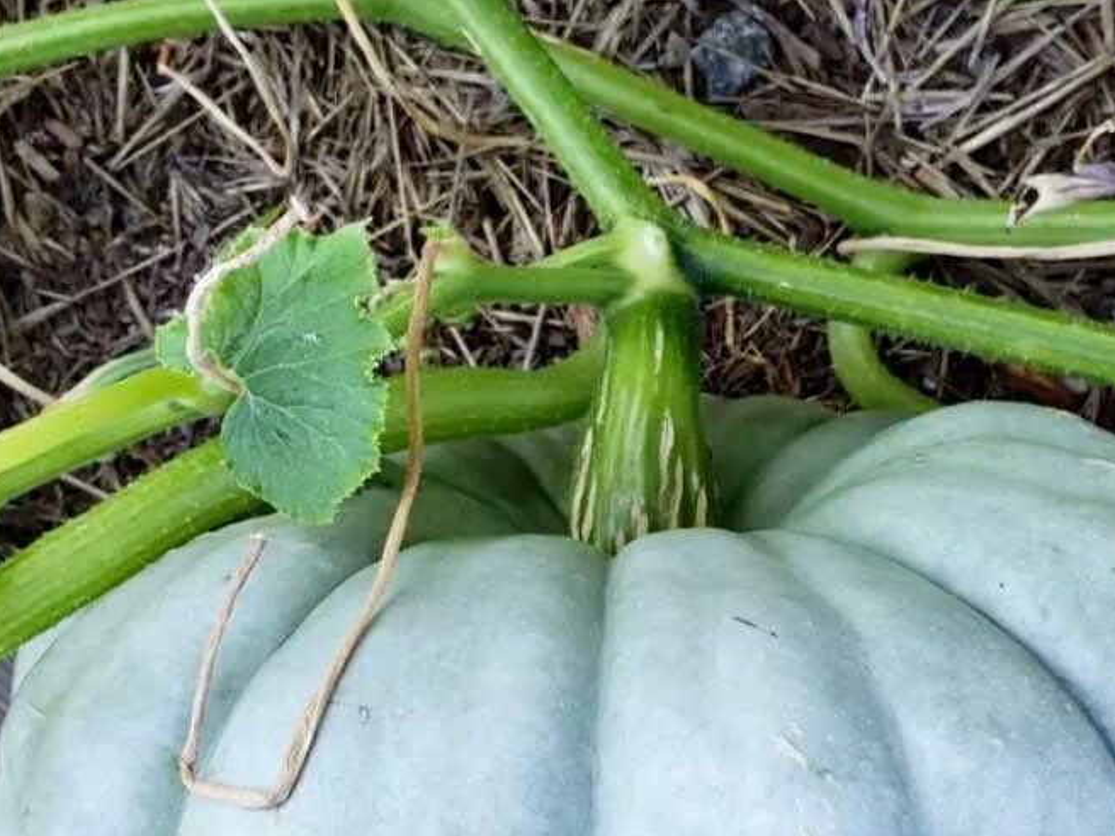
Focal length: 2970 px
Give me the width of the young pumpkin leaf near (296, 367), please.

48 mm

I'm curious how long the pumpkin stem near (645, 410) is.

74 mm

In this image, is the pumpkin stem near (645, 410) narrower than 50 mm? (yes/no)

Yes

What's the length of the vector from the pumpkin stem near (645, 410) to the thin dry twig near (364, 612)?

101 mm

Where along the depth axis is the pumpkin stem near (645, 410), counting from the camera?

701 mm

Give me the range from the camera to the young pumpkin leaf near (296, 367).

610 mm

